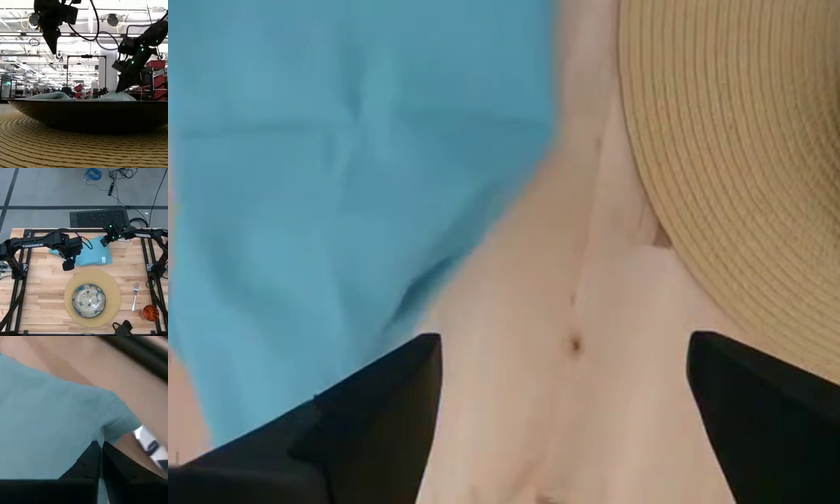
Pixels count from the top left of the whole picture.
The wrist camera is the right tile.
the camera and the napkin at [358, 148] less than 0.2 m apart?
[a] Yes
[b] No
b
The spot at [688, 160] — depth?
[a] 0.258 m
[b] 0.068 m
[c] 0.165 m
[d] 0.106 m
a
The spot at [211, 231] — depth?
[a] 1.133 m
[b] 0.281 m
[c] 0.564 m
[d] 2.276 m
b
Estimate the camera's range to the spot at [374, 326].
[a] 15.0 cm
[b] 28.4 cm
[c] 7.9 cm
b
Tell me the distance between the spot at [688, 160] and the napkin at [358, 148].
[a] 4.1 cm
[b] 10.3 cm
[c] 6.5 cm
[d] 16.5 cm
d
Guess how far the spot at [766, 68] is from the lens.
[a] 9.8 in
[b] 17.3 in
a
